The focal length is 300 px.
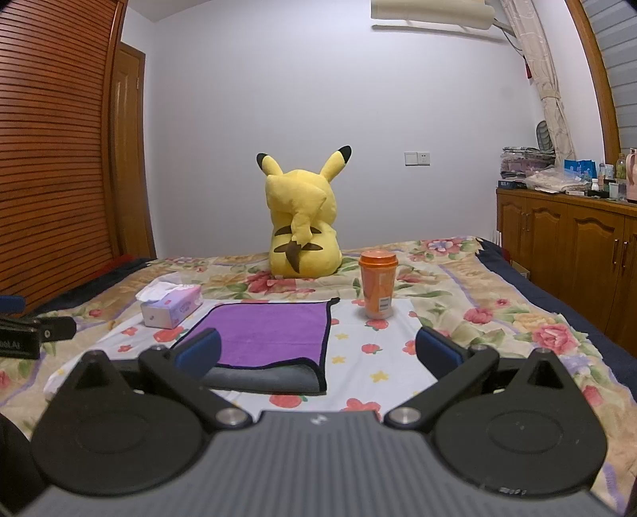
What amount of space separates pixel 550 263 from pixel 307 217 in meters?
1.319

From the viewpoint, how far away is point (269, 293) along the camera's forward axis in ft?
2.779

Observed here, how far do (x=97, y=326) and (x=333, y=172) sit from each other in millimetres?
904

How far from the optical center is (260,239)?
2013 millimetres

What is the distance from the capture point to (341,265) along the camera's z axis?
1073mm

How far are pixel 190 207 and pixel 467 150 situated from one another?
2.007 meters

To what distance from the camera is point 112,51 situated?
801mm

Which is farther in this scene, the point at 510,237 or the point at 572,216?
the point at 510,237

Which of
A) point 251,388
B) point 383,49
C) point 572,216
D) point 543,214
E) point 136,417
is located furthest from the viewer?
point 383,49

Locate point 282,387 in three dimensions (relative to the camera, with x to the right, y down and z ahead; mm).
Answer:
(-55, 178, 389)

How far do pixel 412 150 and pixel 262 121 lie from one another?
3.340 ft

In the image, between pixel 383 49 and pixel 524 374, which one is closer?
pixel 524 374

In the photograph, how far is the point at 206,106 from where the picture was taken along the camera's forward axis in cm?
179.2

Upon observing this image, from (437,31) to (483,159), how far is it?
1.021m

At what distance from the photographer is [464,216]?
1.855 metres

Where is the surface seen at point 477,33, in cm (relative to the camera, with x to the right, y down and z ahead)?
(117.3, -171.2, 146.4)

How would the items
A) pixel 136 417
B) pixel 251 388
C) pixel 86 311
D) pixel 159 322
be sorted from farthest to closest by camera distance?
1. pixel 86 311
2. pixel 159 322
3. pixel 251 388
4. pixel 136 417

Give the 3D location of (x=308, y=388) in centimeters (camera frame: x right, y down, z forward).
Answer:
(-1.8, 17.7, 38.4)

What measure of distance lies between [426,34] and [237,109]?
1464 mm

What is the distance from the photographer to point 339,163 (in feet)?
3.330

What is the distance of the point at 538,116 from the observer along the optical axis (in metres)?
1.524

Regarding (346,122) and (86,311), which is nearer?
(86,311)

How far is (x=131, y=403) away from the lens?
0.172 ft
